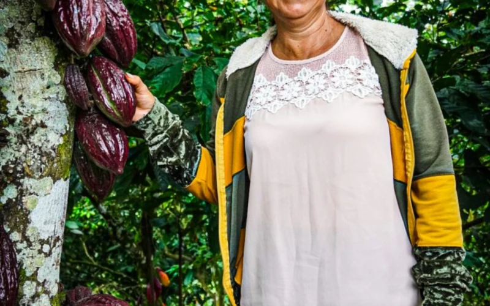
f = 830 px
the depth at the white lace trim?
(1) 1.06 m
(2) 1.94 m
(2) 1.94 m
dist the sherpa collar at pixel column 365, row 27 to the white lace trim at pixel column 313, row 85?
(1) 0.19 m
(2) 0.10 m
(1) 0.19 m
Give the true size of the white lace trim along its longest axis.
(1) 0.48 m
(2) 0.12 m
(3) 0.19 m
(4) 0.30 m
(4) 0.30 m
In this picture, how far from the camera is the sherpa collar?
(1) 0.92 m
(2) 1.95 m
(2) 1.95 m
